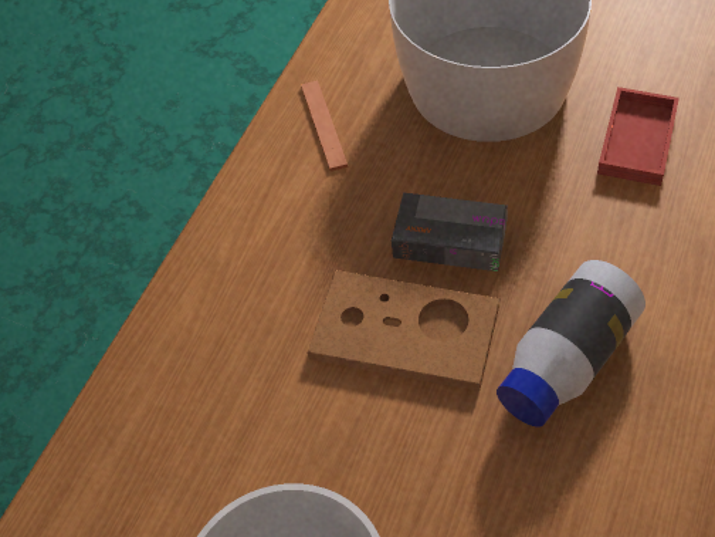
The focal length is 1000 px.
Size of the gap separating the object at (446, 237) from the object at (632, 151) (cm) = 6.9
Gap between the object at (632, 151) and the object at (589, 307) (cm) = 9.0
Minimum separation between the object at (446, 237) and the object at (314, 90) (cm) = 5.1
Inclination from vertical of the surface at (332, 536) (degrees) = 34
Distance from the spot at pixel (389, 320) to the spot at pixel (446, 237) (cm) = 5.8
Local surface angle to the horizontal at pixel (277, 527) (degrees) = 59
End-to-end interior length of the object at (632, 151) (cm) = 6.1
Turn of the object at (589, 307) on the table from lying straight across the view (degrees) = 51
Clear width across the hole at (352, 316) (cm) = 1.3
